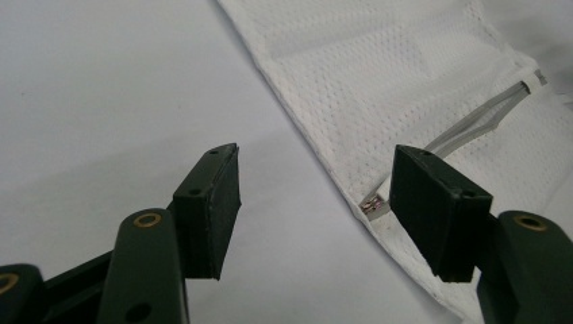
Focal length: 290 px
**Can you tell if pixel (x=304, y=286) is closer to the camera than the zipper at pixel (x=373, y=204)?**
yes

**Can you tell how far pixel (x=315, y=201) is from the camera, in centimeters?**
I'd say 16.6cm.

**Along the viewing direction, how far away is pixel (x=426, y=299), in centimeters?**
Looks like 16.5cm.

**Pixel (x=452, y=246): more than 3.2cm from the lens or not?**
yes

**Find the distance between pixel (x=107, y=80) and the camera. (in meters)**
0.154m.

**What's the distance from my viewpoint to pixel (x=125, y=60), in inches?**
Roughly 6.4in from the viewpoint.

